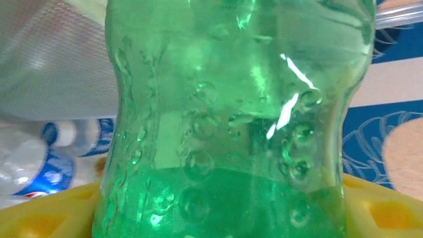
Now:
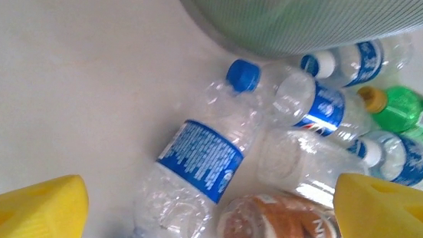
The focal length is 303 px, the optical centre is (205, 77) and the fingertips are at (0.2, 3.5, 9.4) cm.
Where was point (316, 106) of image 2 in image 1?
[42, 174]
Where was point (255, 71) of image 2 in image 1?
out of view
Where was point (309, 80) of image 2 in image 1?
[42, 147]
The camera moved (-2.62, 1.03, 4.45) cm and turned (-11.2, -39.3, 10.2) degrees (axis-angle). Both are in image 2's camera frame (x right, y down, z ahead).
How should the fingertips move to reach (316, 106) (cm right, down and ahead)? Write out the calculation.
Same point in image 1: (42, 174)
Lens distortion: small
Without the rotation = (42, 174) rotated by (11.2, 39.3, -10.2) degrees = (277, 110)
Parallax in x = 277 - 316 = -39 px
Pixels from centre = 277 - 205 = 72 px
Depth = (focal length × move right - pixels from centre × move ahead) / parallax = (303 × (-2.62) - 72 × 4.45) / (-39) = (-793.86 - 320.4) / (-39) = -1114.26 / (-39) = 28.6 cm
Right of the camera ≈ 10.6 cm
Down from the camera ≈ 2.7 cm
From the fingertips = (right, down, depth) - fingertips = (10.6, 2.7, 28.6) - (0.2, 3.5, 9.4) = (10.4, -0.8, 19.2) cm
Between the fingers? no
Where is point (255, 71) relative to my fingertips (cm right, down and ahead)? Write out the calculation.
Same point in image 1: out of view, so can't triangulate
Estimated depth ≈ 26.8 cm
Right of the camera = (x - centre x) × depth / focal length = (255 - 205) × 26.8 / 303 = 4.4 cm
Down from the camera = (y - centre y) × depth / focal length = (71 - 77) × 26.8 / 303 = -0.5 cm
From the fingertips = (right, down, depth) - fingertips = (4.4, -0.5, 26.8) - (0.2, 3.5, 9.4) = (4.2, -4.0, 17.4) cm
Between the fingers? no
